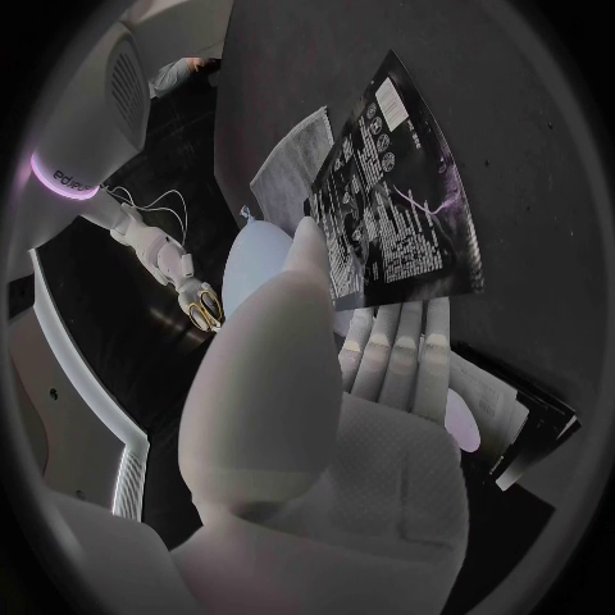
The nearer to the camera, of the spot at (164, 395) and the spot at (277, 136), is the spot at (277, 136).
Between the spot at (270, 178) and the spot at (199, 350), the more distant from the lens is the spot at (199, 350).
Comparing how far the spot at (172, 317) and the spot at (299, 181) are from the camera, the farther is the spot at (172, 317).
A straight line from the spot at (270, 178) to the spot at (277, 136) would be 7.4 cm long.
